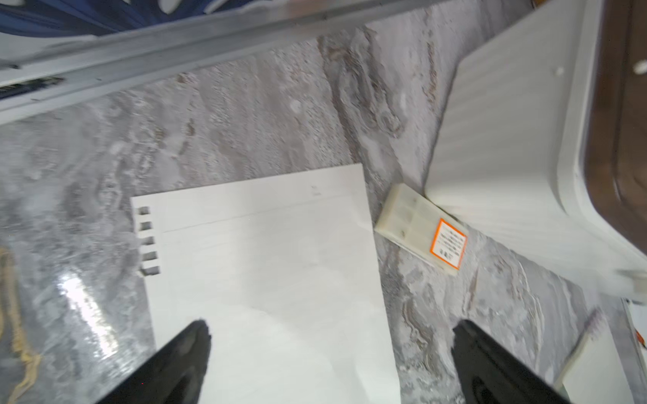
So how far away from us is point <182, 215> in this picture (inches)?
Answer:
7.3 inches.
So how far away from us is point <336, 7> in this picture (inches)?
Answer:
10.3 inches.
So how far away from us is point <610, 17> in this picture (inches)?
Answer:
5.9 inches.
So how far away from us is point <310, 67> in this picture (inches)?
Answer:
8.9 inches.
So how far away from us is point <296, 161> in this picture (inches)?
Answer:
8.6 inches.
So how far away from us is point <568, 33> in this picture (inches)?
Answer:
6.7 inches.
